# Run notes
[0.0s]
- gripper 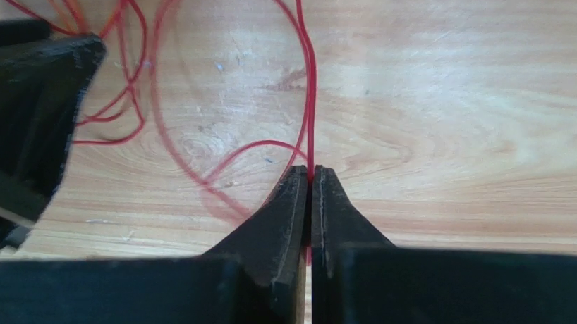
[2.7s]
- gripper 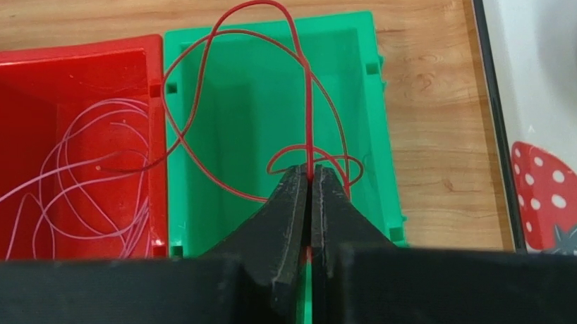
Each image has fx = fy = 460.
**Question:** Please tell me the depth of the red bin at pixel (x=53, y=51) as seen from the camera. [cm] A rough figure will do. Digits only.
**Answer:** 27

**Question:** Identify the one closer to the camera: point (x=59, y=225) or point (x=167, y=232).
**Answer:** point (x=167, y=232)

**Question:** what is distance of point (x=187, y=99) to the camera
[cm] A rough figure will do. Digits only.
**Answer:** 26

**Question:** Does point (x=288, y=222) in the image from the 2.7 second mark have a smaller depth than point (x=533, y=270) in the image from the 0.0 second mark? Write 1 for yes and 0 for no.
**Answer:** 0

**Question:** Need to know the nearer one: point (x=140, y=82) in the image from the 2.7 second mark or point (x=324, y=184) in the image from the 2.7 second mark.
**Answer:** point (x=324, y=184) in the image from the 2.7 second mark

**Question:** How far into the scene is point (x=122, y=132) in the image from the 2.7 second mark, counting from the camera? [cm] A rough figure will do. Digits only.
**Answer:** 33

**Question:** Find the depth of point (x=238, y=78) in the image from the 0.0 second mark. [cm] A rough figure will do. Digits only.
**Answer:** 23

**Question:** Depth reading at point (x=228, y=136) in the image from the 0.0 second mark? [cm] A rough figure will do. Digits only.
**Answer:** 24

